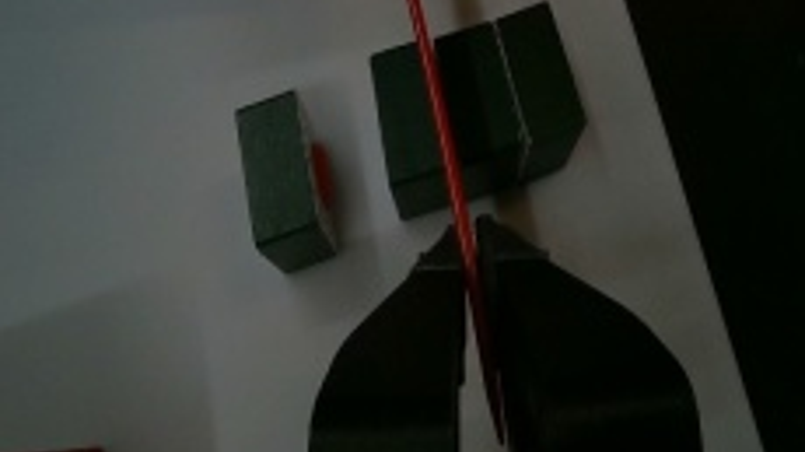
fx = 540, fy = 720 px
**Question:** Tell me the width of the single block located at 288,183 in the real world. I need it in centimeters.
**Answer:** ~2.2 cm

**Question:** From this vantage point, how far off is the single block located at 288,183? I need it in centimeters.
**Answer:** ~17.0 cm

